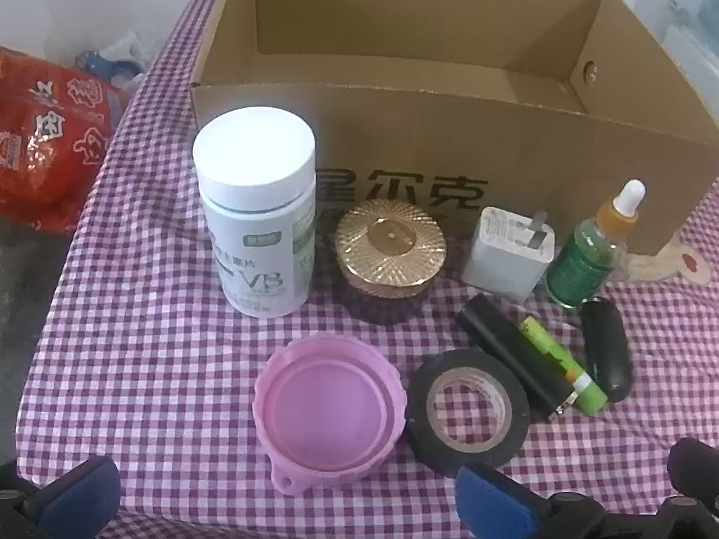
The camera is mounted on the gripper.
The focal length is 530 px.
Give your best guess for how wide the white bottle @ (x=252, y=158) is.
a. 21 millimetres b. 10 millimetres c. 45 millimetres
c. 45 millimetres
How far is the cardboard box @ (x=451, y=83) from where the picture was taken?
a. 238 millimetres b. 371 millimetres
b. 371 millimetres
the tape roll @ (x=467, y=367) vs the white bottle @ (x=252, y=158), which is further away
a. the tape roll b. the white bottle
a. the tape roll
